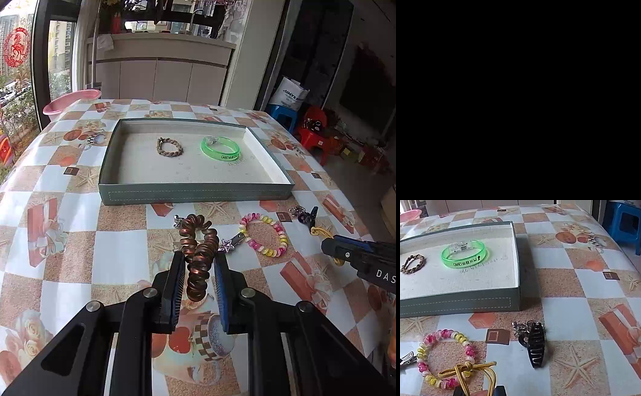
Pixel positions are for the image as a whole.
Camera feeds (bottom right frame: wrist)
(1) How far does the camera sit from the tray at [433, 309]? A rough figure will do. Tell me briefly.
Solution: From where the picture was taken, the tray at [433, 309] is about 22 centimetres away.
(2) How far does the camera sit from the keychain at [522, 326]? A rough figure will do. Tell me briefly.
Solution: From where the picture was taken, the keychain at [522, 326] is about 20 centimetres away.
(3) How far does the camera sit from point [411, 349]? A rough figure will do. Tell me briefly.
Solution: From where the picture was taken, point [411, 349] is about 19 centimetres away.
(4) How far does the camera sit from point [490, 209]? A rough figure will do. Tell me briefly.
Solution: From where the picture was taken, point [490, 209] is about 54 centimetres away.
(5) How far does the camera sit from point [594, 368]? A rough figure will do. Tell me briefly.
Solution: From where the picture was taken, point [594, 368] is about 18 centimetres away.
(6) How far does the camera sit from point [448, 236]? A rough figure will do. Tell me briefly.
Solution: From where the picture was taken, point [448, 236] is about 37 centimetres away.
